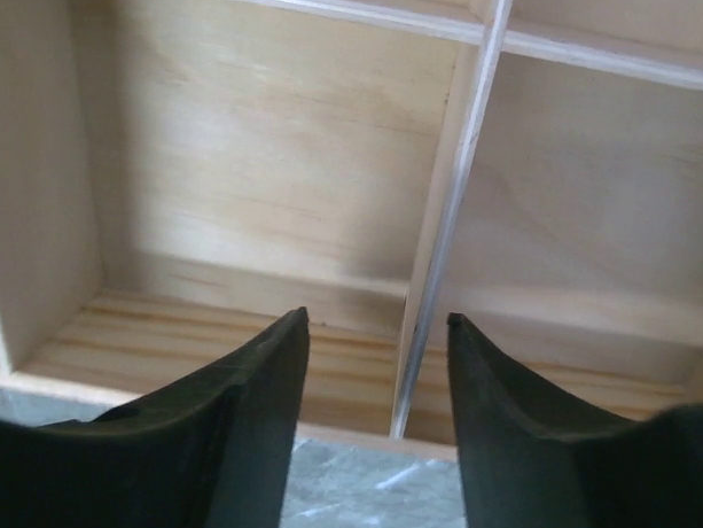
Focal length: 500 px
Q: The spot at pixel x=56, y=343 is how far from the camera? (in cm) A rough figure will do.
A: 16 centimetres
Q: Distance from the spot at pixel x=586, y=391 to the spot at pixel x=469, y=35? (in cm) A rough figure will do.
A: 13 centimetres
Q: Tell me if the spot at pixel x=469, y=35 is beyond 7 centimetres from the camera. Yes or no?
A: yes
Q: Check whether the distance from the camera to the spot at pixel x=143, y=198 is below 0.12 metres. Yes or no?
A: no
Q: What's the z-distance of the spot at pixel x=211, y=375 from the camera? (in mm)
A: 96 millimetres
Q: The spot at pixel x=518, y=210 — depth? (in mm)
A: 153 millimetres
